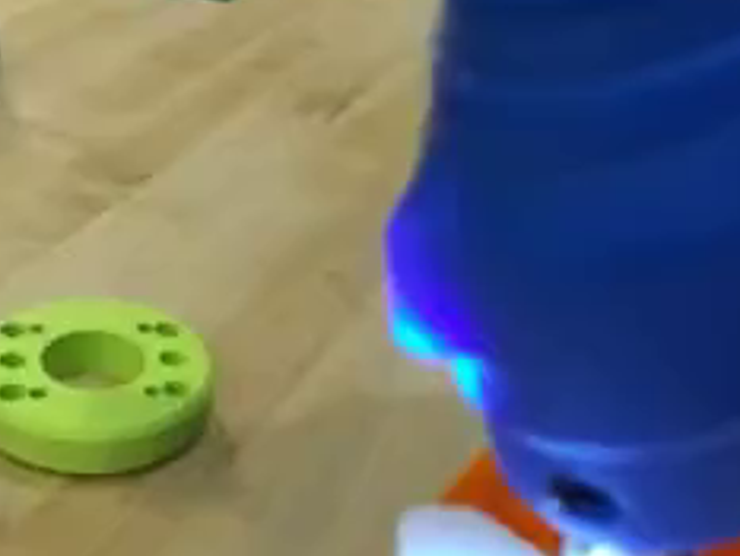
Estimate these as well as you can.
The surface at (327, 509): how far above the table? 0.000 meters
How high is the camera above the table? 0.274 meters
